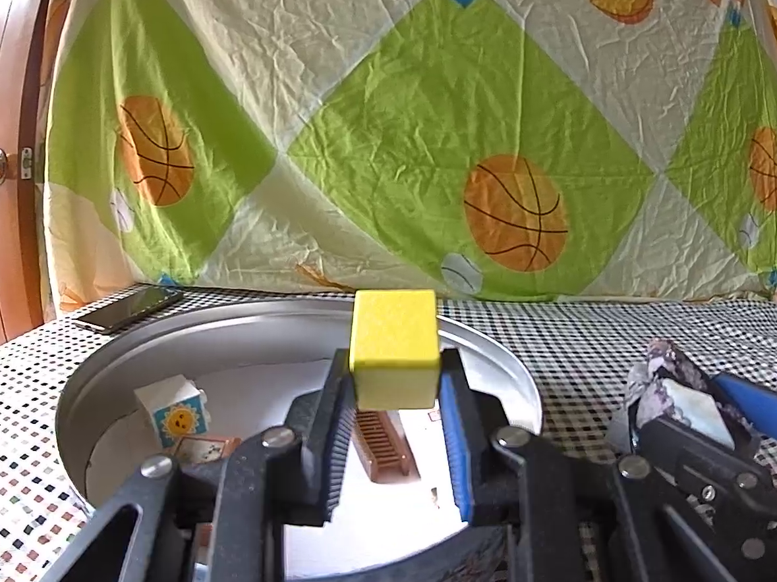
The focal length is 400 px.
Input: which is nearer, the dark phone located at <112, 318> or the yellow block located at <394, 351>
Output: the yellow block
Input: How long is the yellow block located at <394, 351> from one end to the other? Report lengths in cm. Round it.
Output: 4 centimeters
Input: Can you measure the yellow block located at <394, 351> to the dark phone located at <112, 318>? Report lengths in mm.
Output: 442 millimeters
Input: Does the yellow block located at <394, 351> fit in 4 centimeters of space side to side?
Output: yep
